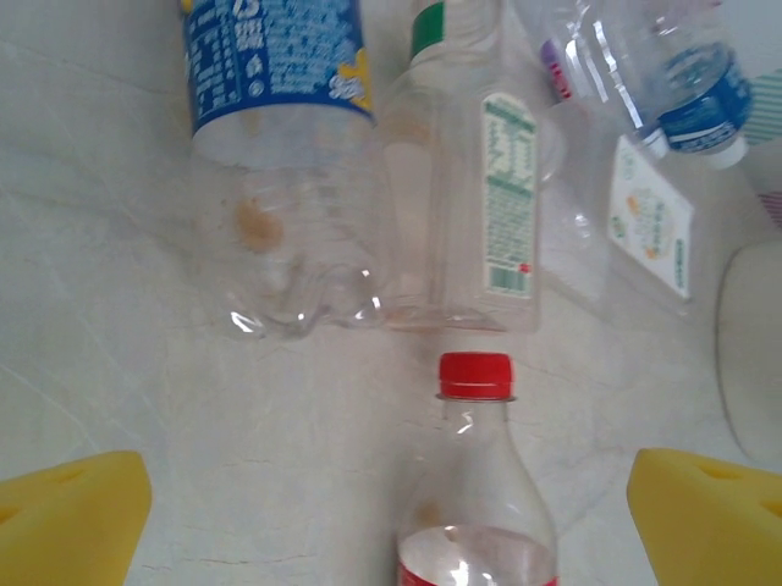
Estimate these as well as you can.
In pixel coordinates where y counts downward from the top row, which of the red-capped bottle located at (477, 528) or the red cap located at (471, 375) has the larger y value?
the red-capped bottle

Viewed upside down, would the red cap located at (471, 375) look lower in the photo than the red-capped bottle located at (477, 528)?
yes

